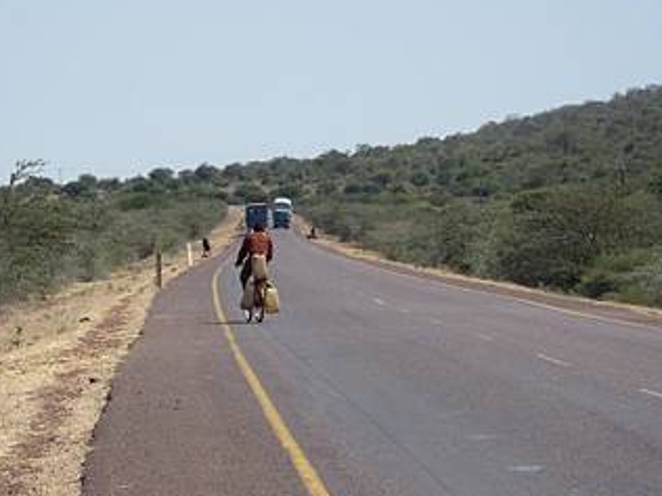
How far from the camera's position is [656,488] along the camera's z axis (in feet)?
33.3

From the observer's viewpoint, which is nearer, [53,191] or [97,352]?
[97,352]

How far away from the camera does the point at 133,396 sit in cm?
1622

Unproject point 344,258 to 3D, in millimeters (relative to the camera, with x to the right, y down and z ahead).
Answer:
(754, 601, 75002)

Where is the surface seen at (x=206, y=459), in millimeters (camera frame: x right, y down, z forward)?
(-1096, 1862, 11521)

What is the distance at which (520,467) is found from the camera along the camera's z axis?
36.2 feet

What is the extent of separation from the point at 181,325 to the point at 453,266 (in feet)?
156

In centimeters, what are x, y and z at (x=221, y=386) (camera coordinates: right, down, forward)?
(-143, 180, 1706)

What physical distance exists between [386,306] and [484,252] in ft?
107

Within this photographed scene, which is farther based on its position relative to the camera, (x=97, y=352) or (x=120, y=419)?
(x=97, y=352)

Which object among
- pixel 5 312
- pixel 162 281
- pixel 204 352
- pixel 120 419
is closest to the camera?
pixel 120 419

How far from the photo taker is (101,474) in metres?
11.0

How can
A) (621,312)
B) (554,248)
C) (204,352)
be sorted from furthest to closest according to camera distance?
(554,248) > (621,312) > (204,352)

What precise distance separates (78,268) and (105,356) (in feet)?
129

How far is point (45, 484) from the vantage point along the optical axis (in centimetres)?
1085

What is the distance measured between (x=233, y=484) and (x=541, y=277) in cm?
4881

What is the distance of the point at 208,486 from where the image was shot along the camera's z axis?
10.3m

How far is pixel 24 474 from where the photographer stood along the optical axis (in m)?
11.5

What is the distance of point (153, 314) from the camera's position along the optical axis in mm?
31962

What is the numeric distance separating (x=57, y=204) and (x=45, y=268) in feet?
13.0

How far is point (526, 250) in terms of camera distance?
194 feet

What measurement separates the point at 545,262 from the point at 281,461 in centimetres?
4800

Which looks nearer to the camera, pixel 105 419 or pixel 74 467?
pixel 74 467
